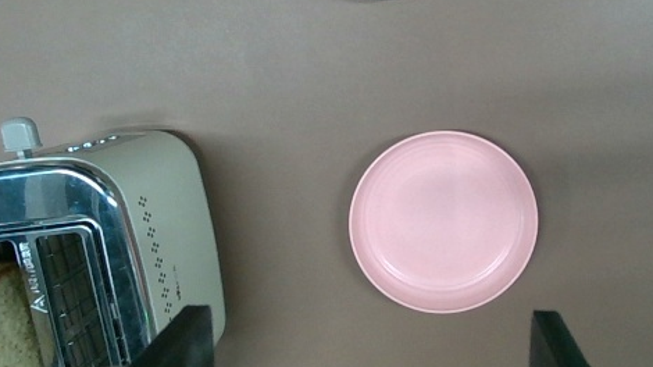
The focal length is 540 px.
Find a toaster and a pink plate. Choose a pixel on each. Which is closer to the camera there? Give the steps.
Toaster: at (102, 218), depth ≈ 40.4 cm
Pink plate: at (445, 213), depth ≈ 58.6 cm
Depths: 40.4 < 58.6
Closer to the camera: toaster
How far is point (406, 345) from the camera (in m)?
0.608
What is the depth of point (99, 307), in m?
0.418
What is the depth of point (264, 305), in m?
0.599
